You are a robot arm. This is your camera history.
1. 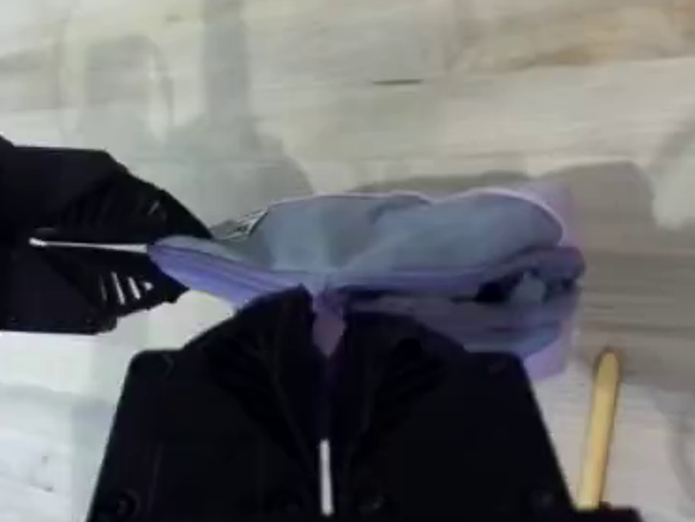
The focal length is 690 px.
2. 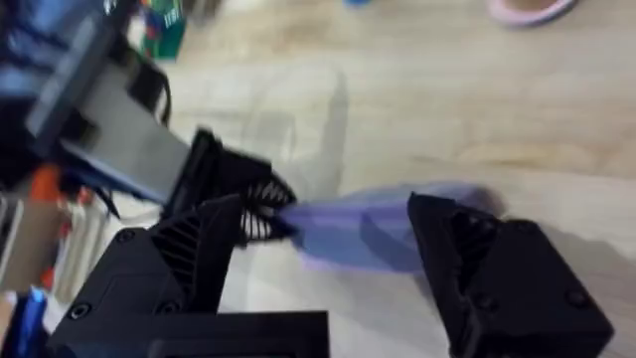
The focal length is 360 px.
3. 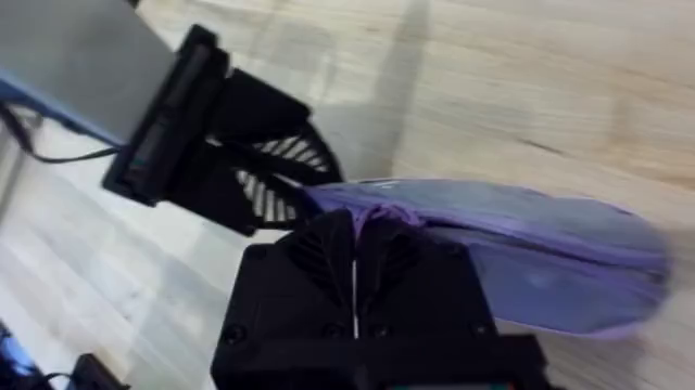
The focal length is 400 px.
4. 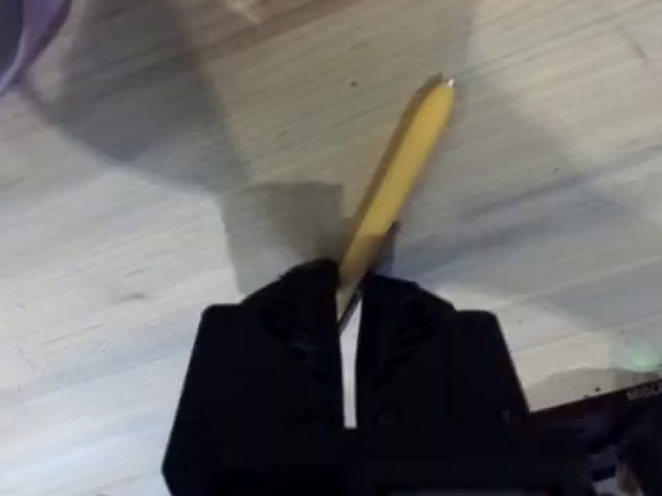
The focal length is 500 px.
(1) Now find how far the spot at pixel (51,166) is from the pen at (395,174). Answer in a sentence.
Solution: I'd say 11.5 centimetres.
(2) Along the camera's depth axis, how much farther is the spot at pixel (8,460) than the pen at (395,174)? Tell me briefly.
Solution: Estimated 11.2 centimetres.
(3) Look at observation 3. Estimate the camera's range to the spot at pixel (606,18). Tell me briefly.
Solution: Estimated at 27.5 centimetres.
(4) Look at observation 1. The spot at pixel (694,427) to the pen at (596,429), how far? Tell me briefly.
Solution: roughly 4.5 centimetres
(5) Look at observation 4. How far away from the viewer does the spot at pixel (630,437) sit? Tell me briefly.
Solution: 27.8 centimetres from the camera.
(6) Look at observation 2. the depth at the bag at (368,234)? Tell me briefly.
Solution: Somewhere near 30.8 centimetres.
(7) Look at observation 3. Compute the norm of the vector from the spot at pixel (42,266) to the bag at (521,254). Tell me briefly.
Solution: Around 59.6 centimetres, point to point.
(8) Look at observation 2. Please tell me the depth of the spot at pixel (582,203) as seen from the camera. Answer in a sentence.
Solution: The depth is 30.0 centimetres.
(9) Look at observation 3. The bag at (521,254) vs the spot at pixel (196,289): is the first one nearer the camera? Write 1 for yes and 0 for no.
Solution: 1
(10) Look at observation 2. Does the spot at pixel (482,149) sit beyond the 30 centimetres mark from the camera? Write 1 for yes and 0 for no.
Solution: 1
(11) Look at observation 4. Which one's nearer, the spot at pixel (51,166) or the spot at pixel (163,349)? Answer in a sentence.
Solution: It's the spot at pixel (51,166).
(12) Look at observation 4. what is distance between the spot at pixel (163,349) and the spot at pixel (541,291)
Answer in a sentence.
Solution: It's about 17.4 centimetres.
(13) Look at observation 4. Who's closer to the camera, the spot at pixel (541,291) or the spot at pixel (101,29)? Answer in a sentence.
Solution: The closer one is the spot at pixel (101,29).
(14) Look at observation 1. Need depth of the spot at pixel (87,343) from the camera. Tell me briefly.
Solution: Estimated at 53.9 centimetres.
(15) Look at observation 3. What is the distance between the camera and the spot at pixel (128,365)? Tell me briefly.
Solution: Close to 42.7 centimetres.
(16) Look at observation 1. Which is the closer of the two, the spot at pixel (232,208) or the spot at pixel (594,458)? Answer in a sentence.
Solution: The spot at pixel (594,458) is nearer.
